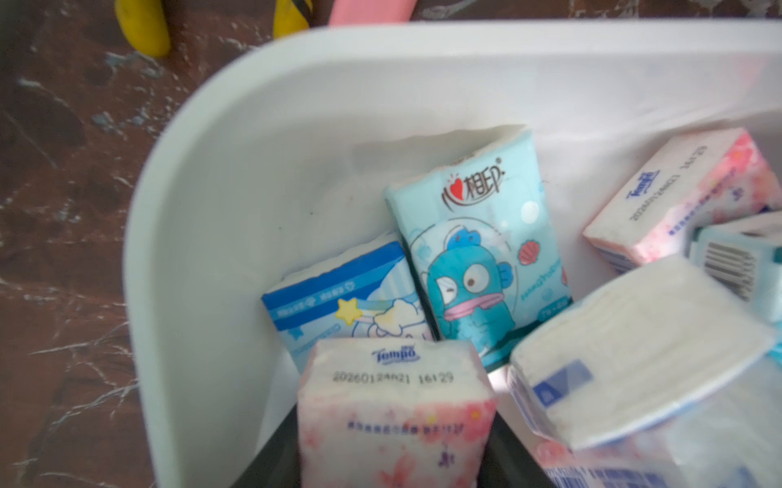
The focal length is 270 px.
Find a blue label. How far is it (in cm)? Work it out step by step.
Location: (574, 375)
Edges: (538, 398), (586, 367)
Size in the image = √((586 − 538)² + (398 − 367)²) = 57 px
True size ≈ 1.4 cm
Depth = focal length × true size ÷ size in the image = 270 × 1.4 ÷ 57 = 6.6 cm
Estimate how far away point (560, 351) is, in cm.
7.3
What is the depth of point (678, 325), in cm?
6.8
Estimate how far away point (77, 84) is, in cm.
10.5
